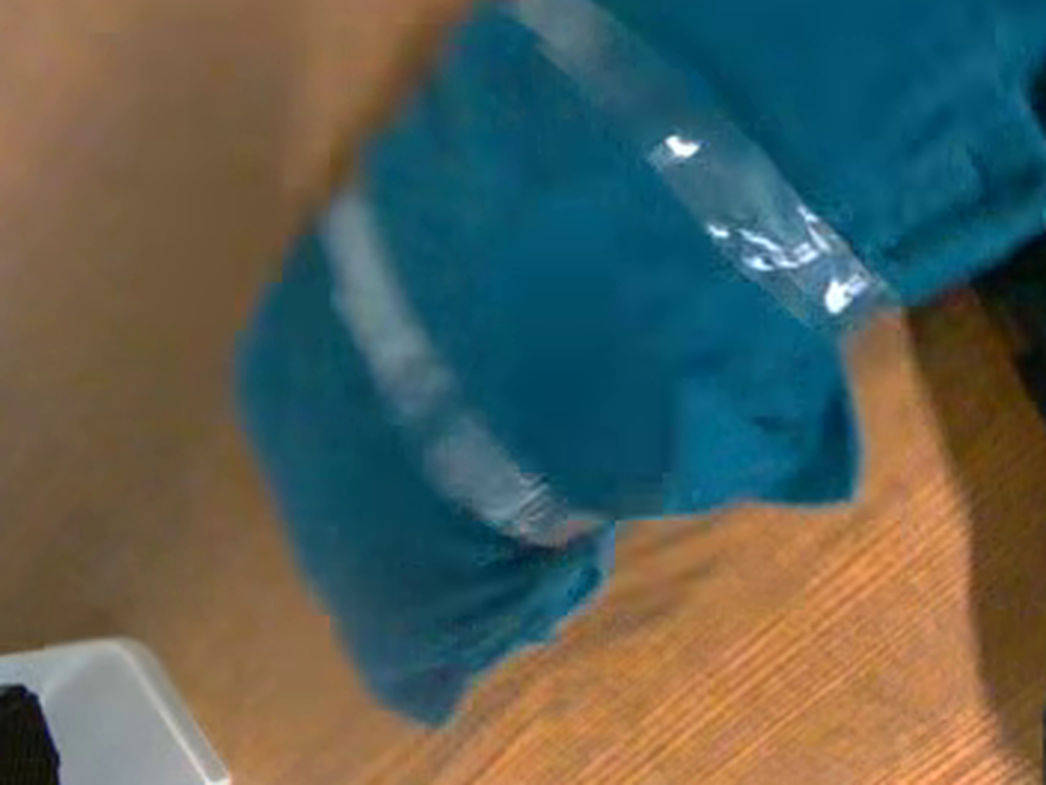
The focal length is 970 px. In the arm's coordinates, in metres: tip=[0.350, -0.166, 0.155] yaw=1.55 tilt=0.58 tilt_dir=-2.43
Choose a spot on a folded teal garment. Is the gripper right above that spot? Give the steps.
Folded teal garment: pixel (655, 301)
Going straight down, the gripper lands at: (777, 519)
Error right in the image ~ -0.014 m
Error up in the image ~ 0.052 m
Image right, in the arm's axes = (cos(yaw), sin(yaw)) = (cos(1.55), sin(1.55)) = (0.021, 1.000)
Image up, in the arm's axes = (-sin(yaw), cos(yaw)) = (-1.000, 0.021)
Move = error right * image right + error up * image up = -0.014 * (0.021, 1.000) + 0.052 * (-1.000, 0.021) = (-0.052, -0.013) m
Target = tip + move = (0.350, -0.166) + (-0.052, -0.013) = (0.298, -0.179) m
Distance to move = sqrt((-0.052)**2 + (-0.013)**2) = 0.054 m
Lined up (within 0.02 m)? 0.054 >= 0.02, so no
